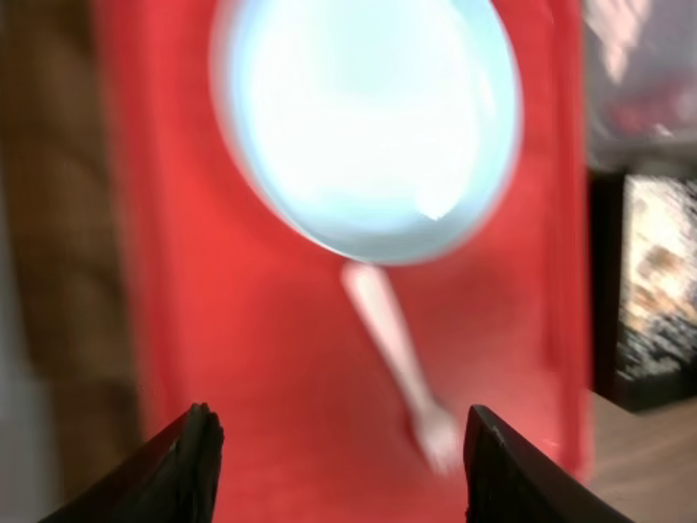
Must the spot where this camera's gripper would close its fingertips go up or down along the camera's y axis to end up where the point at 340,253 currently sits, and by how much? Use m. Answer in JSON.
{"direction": "up", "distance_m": 0.038}

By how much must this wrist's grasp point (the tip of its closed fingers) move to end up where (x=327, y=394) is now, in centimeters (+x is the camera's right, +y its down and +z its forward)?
(-1.0, 4.3, 17.9)

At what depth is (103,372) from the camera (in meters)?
0.223

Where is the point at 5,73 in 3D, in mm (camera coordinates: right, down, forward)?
(-148, -81, 200)

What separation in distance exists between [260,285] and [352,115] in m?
0.109

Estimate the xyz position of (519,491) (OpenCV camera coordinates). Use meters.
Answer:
(0.024, 0.032, 0.066)

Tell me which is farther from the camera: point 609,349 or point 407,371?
point 609,349

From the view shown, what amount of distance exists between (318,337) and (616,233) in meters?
0.222

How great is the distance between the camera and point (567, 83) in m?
0.334

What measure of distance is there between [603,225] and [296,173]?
227mm

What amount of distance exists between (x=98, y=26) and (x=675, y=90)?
411mm

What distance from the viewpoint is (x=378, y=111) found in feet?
0.902

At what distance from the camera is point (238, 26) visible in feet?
0.772

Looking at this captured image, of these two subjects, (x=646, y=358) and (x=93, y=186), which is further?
(x=646, y=358)

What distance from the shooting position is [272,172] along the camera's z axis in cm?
24.8

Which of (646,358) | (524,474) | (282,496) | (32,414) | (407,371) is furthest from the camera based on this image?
(646,358)

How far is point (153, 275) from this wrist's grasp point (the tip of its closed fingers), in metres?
0.165

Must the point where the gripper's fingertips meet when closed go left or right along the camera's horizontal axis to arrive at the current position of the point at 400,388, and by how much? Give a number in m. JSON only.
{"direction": "right", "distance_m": 0.034}

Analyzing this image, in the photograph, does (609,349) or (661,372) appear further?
(661,372)

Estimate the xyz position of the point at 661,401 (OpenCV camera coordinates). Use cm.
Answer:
(24.1, 10.8, 36.1)

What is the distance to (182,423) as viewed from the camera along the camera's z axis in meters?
0.082

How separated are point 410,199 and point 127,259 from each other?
0.161 metres

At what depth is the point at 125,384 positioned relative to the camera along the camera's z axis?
22.7 cm

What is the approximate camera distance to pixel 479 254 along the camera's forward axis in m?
0.316

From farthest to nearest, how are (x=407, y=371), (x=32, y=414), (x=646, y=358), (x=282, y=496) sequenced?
1. (x=646, y=358)
2. (x=407, y=371)
3. (x=282, y=496)
4. (x=32, y=414)

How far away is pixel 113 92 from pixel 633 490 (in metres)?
0.491

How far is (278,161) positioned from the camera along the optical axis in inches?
9.82
